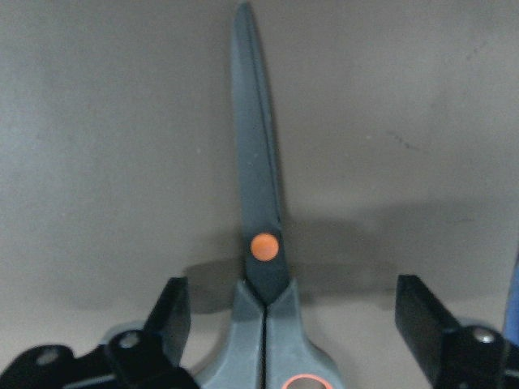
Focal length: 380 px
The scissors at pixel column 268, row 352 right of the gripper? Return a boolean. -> False
